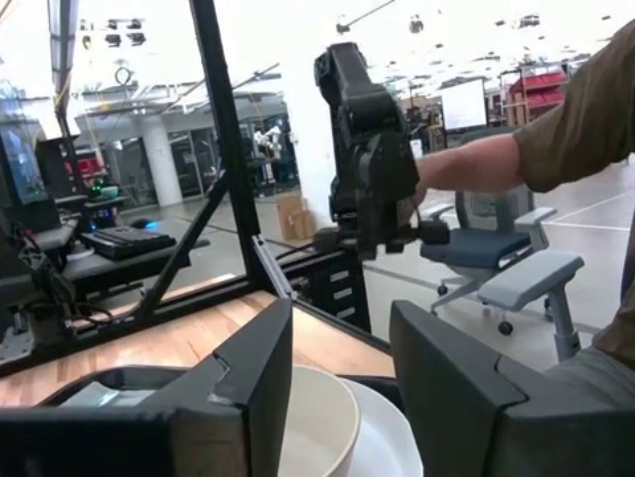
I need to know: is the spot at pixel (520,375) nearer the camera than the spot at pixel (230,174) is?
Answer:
Yes.
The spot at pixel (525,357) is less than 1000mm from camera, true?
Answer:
No.
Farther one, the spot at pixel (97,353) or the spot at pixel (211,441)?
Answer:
The spot at pixel (97,353).
